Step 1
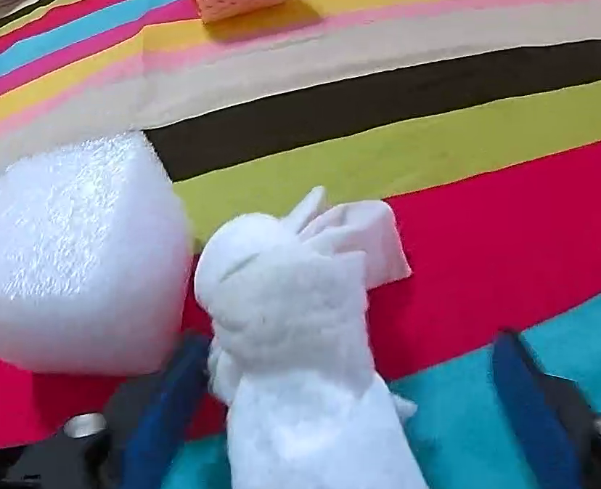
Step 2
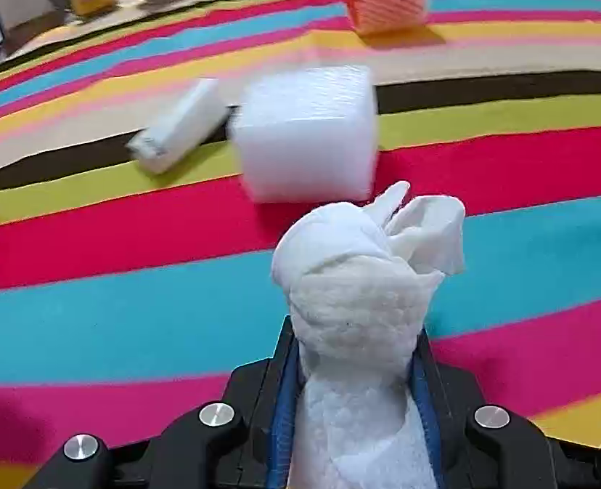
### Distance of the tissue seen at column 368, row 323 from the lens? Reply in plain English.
Roughly 0.098 m from the viewpoint.

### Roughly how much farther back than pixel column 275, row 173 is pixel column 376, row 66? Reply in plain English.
Roughly 0.125 m farther from the camera.

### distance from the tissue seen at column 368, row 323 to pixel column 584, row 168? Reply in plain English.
About 0.205 m.

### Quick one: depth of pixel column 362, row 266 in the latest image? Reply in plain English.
I'd say 0.100 m.

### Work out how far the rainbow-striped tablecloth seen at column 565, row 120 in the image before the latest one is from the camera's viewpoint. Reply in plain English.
I'd estimate 0.185 m.

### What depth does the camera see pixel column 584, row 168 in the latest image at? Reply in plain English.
0.222 m from the camera.

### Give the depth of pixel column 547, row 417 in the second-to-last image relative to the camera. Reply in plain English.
Close to 0.075 m.

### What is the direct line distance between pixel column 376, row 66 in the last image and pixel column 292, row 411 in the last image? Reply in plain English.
0.322 m

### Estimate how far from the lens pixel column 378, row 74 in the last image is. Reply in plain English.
It's about 0.338 m away.

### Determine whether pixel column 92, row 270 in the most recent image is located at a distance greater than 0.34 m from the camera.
No

